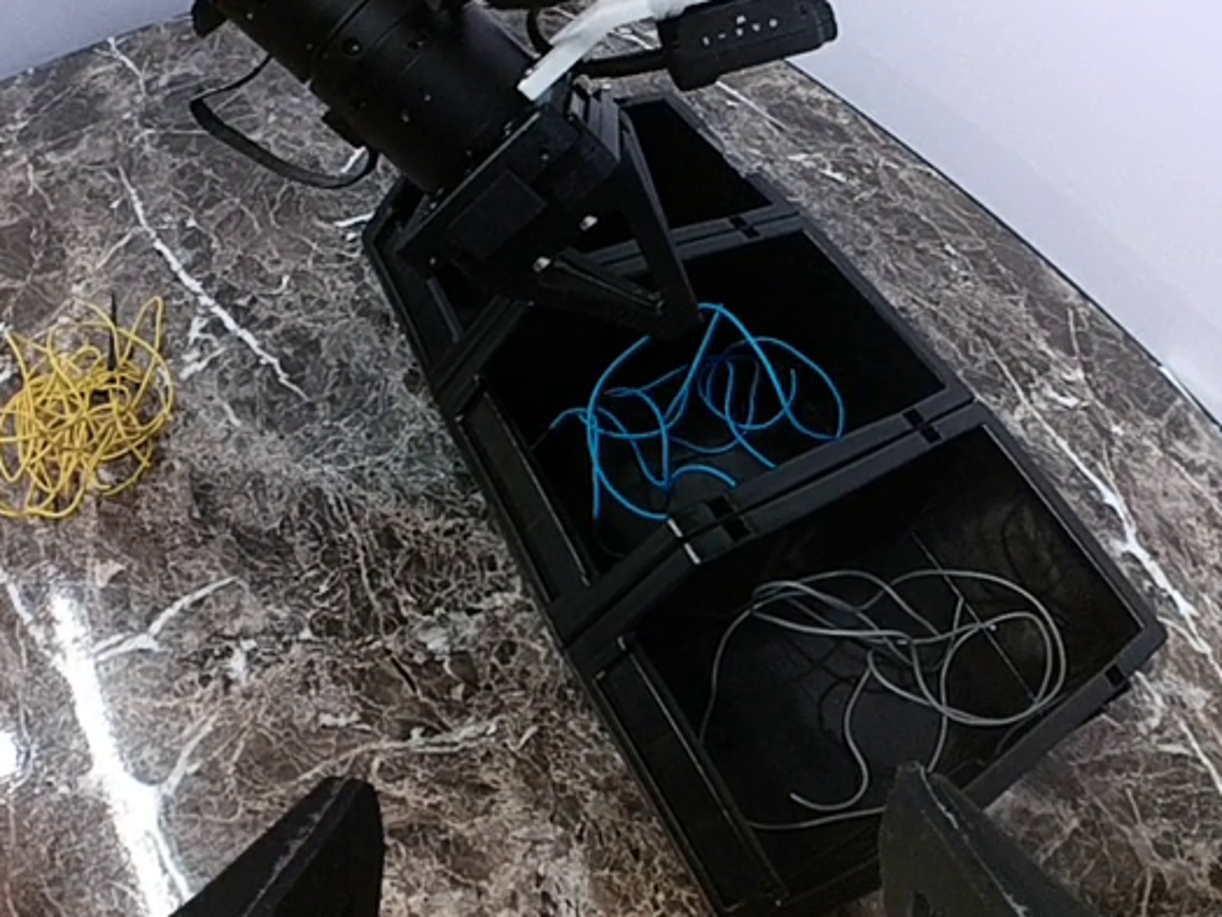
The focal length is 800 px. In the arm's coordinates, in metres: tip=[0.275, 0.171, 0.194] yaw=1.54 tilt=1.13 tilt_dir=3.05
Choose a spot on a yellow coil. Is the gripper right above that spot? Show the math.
Yellow coil: at (87, 414)
Going straight down, the gripper lands at: (559, 910)
Gap right in the picture ≈ -0.246 m
Gap up in the picture ≈ 0.192 m
Picture right, in the arm's axes = (cos(yaw), sin(yaw)) = (cos(1.54), sin(1.54)) = (0.031, 1.000)
Picture up, in the arm's axes = (-sin(yaw), cos(yaw)) = (-1.000, 0.031)
Move = gap right × picture right + gap up × picture up = -0.246 × (0.031, 1.000) + 0.192 × (-1.000, 0.031) = (-0.200, -0.240) m
Goal = tip + move = (0.275, 0.171) + (-0.200, -0.240) = (0.075, -0.069) m
Distance to move = √((-0.200)² + (-0.240)²) = 0.312 m
Lined up (within 0.02 m)? 0.312 ≥ 0.02, so no
